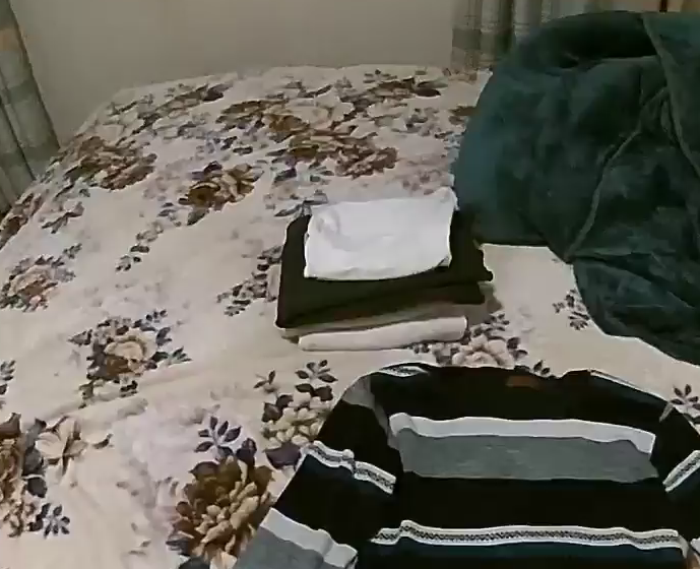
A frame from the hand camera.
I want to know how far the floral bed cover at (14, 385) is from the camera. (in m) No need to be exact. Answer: About 0.93 meters
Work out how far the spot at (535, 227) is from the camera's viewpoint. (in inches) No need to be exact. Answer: About 42 inches
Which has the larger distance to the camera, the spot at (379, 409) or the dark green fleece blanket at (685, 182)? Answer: The dark green fleece blanket at (685, 182)
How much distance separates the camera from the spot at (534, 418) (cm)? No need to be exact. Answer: About 81 centimeters
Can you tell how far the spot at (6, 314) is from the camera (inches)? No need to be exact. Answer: About 42 inches
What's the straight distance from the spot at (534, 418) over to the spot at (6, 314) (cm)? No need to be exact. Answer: About 96 centimeters
